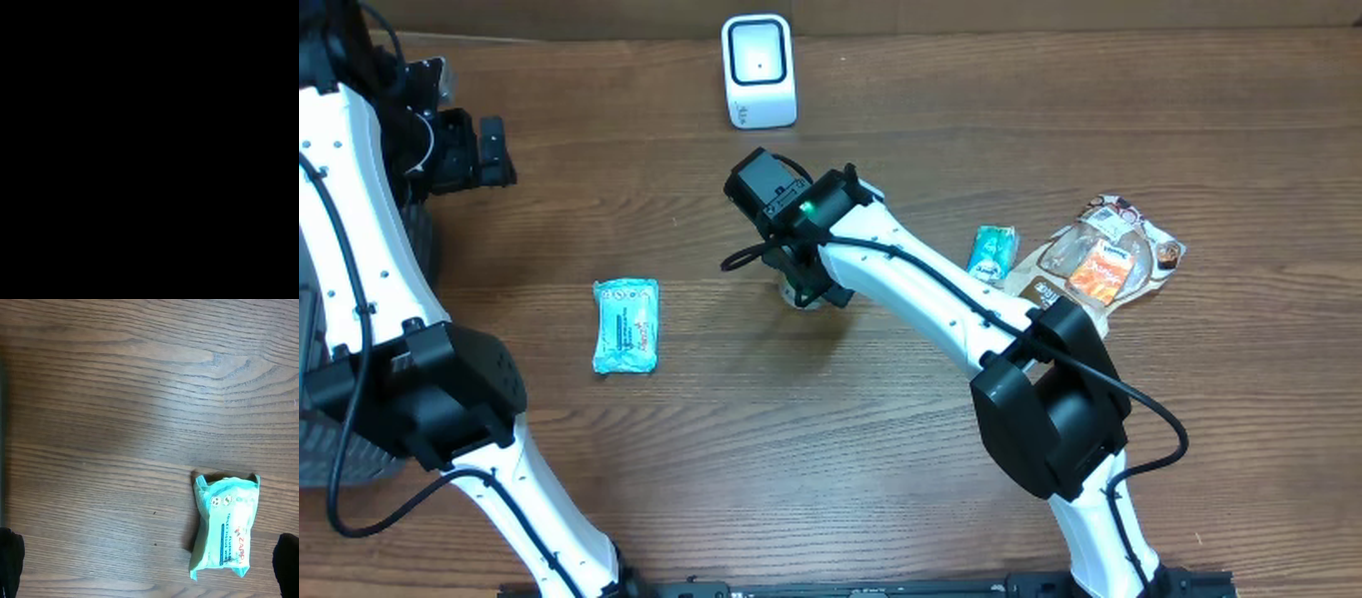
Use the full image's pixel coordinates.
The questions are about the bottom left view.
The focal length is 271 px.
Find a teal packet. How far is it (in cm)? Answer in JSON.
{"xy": [227, 523], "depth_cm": 29.4}
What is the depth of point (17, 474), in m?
0.296
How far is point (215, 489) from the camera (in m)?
0.283
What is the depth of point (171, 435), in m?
0.291
